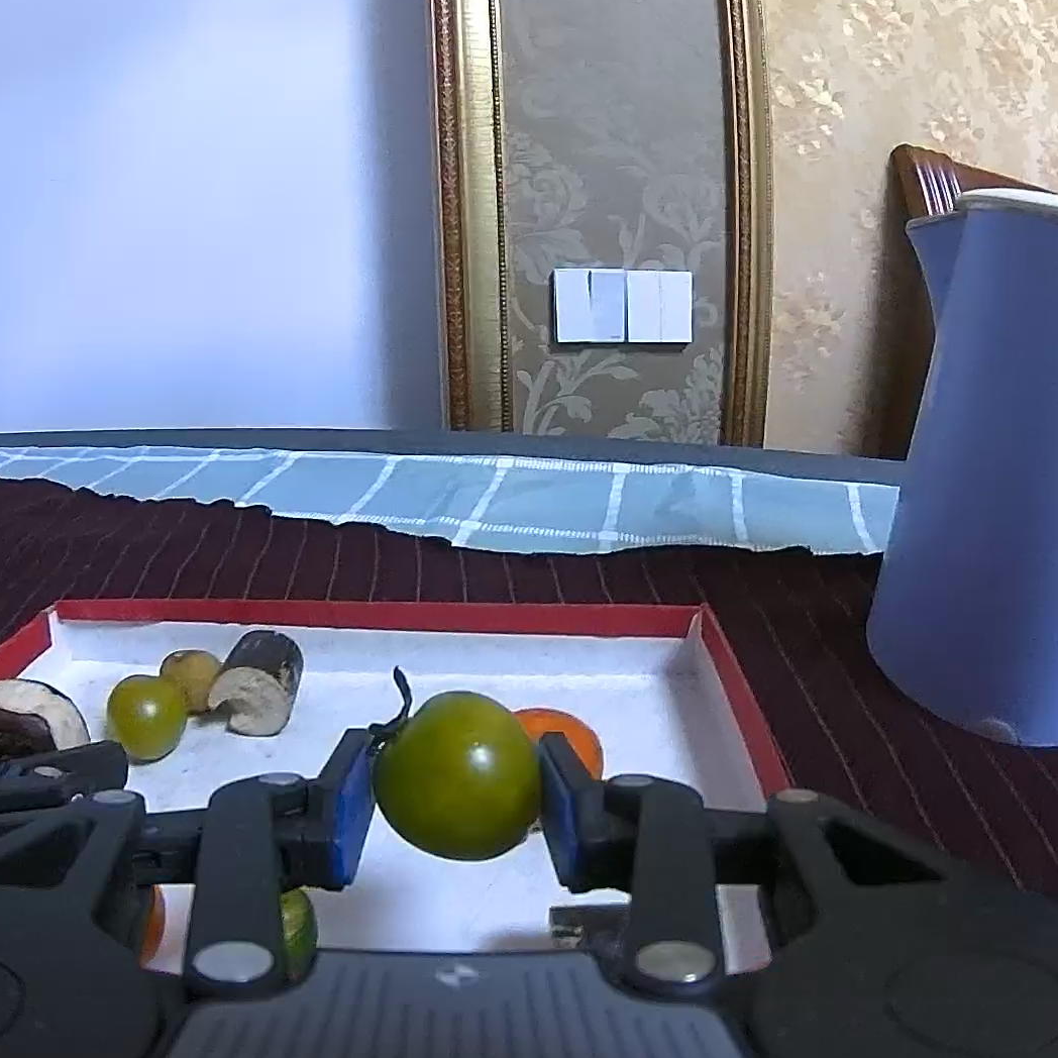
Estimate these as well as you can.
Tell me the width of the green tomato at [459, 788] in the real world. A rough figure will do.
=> 3 cm
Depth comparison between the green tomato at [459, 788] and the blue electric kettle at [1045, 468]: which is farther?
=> the blue electric kettle
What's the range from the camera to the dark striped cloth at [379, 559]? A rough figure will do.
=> 44 cm
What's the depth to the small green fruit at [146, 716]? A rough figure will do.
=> 27 cm
